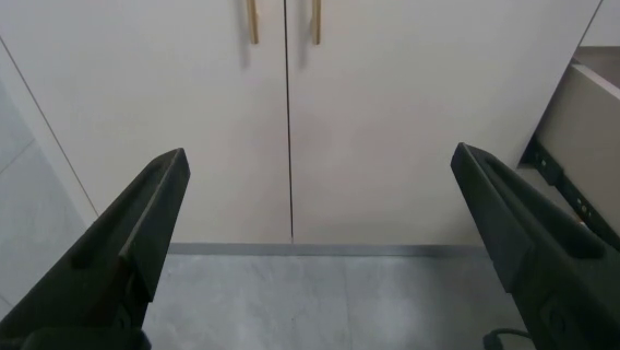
Operator: closer to camera: the surface at column 345, row 346 or the surface at column 120, row 149?
Robot: The surface at column 120, row 149, by the look of it.
Operator: Along the optical axis, what's the offset from the surface at column 201, row 155 to the surface at column 372, row 346 (inches)?
Robot: Close to 4.5 inches.
Operator: Depth reading at the surface at column 495, row 50 (inches)?
Robot: Roughly 18.1 inches from the viewpoint.
Operator: From this vantage point, how far off is the surface at column 611, row 223 (inches)?
Robot: I'd say 18.1 inches.
Operator: Where along the depth axis is the surface at column 402, row 41, counting from the camera (inches)?
Robot: Approximately 17.6 inches.
